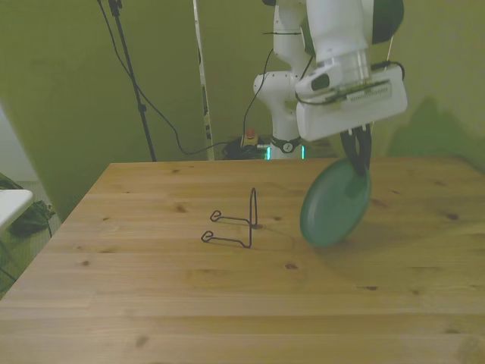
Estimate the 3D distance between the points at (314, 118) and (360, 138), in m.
0.100
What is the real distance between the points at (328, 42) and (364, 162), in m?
0.225
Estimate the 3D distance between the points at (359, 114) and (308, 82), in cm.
11.2
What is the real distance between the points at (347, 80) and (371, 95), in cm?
6.9
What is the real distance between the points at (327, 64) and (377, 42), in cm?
15.1
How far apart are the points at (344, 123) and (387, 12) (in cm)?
19.9
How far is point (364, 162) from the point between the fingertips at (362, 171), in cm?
2.4
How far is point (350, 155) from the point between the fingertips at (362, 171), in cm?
4.2
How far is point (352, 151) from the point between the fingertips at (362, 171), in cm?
5.4
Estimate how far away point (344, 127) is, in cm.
52.4
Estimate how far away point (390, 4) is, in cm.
49.9
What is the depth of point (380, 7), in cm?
50.5
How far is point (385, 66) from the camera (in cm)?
51.6
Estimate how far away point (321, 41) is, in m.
0.478
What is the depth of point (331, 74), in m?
0.478
